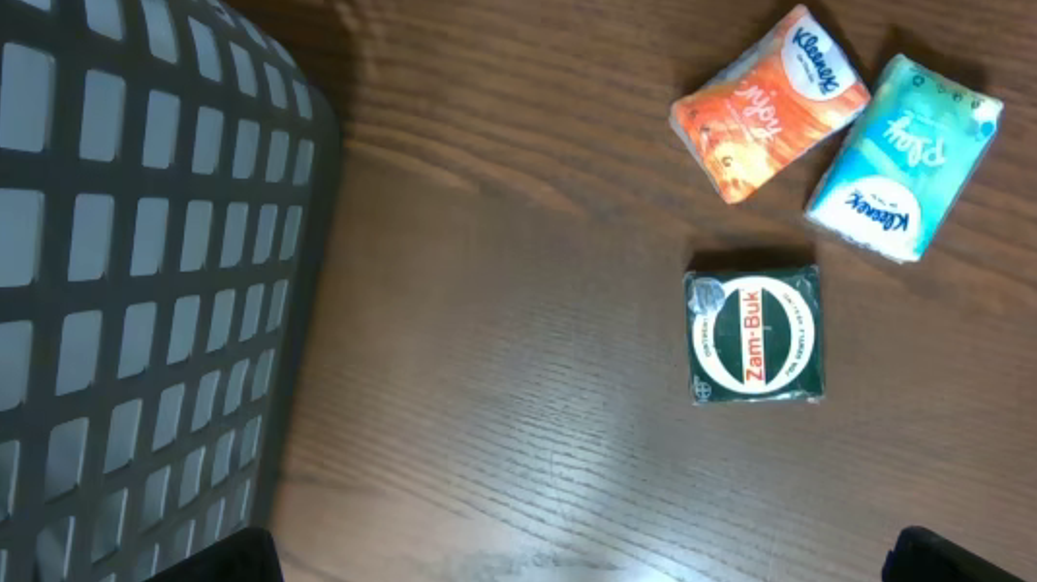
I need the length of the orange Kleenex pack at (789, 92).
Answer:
Approx. 73 mm.
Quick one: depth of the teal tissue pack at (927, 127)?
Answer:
Approx. 264 mm.
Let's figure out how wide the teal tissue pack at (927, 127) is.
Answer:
Approx. 51 mm.
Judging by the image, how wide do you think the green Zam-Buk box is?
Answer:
Approx. 60 mm.
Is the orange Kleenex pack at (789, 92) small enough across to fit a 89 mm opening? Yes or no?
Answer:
Yes.
